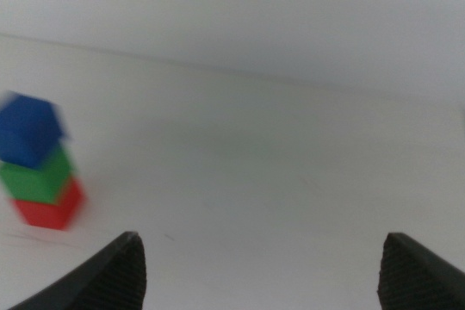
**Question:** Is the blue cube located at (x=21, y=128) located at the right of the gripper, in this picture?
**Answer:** No

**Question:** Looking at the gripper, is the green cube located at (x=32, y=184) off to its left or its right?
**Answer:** Left

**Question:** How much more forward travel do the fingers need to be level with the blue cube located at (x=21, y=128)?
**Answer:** 233 millimetres

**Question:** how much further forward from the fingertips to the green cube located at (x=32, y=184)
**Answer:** 254 millimetres

